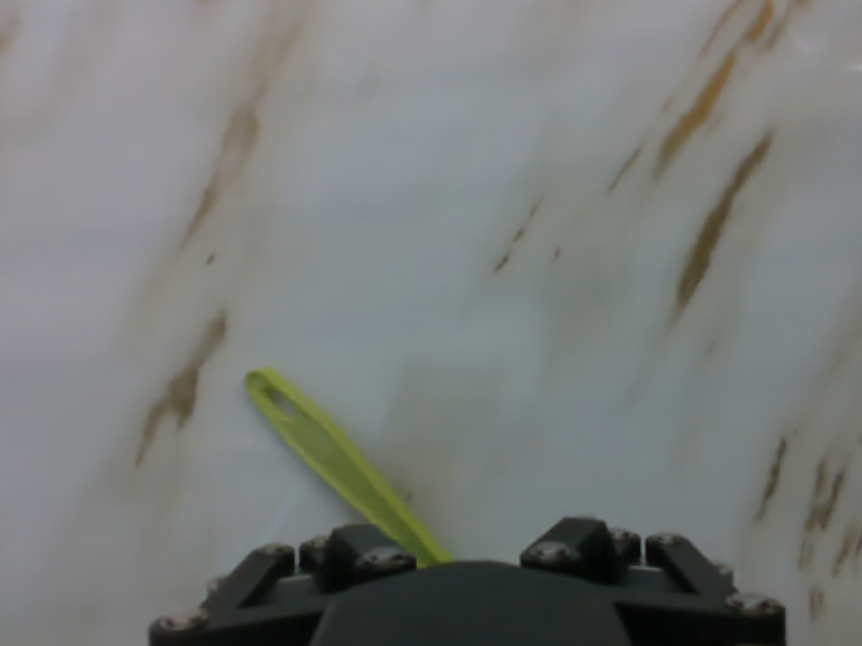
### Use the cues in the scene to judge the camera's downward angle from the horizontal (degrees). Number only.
87

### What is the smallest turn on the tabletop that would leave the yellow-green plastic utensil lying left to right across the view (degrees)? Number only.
44

